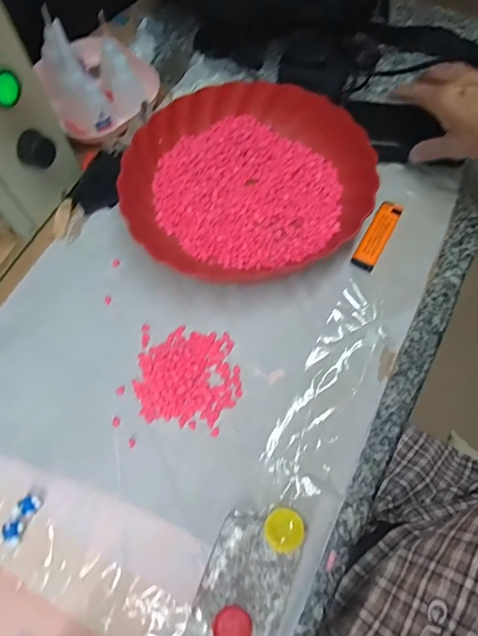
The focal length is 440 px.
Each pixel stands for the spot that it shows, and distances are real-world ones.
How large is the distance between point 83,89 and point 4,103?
0.486 feet

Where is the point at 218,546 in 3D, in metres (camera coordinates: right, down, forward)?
(-0.015, 0.169, 0.327)

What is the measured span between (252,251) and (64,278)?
0.629ft

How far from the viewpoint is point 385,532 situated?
39.5 cm

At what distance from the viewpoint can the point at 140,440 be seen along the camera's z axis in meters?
0.375

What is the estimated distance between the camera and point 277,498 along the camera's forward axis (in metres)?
0.358

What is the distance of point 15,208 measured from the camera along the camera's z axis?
427 mm

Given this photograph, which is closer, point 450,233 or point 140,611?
point 140,611

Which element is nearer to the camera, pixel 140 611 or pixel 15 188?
pixel 140 611

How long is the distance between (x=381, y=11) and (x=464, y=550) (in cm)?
66.0

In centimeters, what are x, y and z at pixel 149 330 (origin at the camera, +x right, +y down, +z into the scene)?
(-8.5, 1.2, 42.0)

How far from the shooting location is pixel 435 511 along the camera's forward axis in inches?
16.36

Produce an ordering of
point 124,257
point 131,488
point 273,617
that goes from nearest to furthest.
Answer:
point 273,617
point 131,488
point 124,257

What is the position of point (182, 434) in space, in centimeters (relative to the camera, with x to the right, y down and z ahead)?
(-4.8, 9.9, 37.7)

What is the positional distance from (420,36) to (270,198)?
13.00 inches

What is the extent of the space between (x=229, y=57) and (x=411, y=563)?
0.603 m

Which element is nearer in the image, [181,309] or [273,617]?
[273,617]

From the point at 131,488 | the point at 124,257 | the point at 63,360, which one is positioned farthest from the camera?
the point at 124,257

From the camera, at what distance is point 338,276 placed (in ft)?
1.416

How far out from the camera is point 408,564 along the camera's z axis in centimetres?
28.3

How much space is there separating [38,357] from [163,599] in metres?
0.233

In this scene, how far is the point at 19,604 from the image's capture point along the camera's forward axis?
32.7 centimetres

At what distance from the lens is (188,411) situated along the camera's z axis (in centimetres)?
38.3
